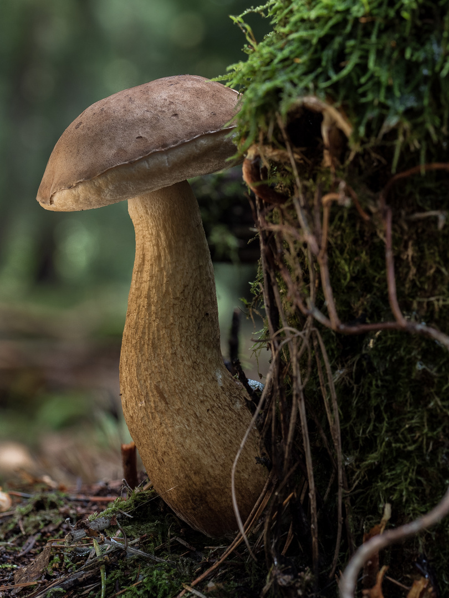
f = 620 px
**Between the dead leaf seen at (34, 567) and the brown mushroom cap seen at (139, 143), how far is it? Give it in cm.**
15cm

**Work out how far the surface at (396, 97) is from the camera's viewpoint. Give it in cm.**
15cm

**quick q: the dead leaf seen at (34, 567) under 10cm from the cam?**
no

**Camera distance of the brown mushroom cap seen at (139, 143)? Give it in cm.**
18cm

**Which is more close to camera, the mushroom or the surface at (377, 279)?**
the surface at (377, 279)

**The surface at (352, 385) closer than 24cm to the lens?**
yes

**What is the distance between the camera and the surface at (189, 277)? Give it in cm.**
22cm

